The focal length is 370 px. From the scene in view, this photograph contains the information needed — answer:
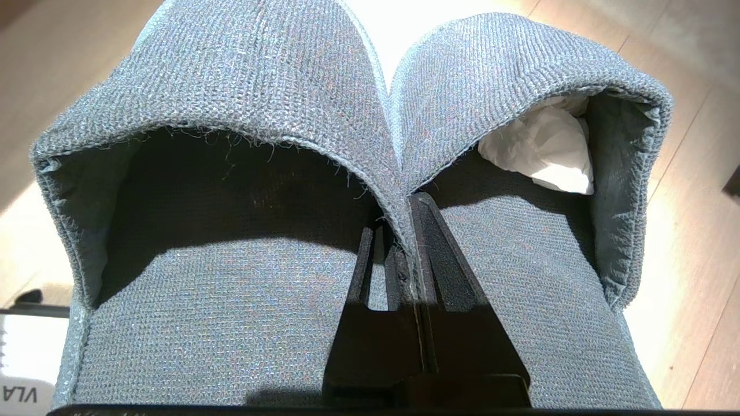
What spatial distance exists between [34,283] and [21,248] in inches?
2.61

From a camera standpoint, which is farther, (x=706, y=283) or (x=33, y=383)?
(x=706, y=283)

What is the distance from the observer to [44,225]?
0.622 m

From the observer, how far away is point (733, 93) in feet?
2.530

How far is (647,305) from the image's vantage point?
25.64 inches

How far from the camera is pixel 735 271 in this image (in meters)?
0.684

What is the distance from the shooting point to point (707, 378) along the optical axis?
0.631 meters

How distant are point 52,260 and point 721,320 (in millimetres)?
1163

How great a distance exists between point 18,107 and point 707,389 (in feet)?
4.315

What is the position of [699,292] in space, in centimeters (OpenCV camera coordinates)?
(59.8, 15.5, 66.2)

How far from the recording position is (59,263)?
0.610 m

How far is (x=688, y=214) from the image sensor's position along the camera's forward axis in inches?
27.71

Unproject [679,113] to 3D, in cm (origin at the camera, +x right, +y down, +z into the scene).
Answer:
(63.7, -19.3, 75.3)

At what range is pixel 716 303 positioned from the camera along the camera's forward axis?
65.9 cm

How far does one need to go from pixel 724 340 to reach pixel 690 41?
62.0 cm

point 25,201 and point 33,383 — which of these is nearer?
point 33,383
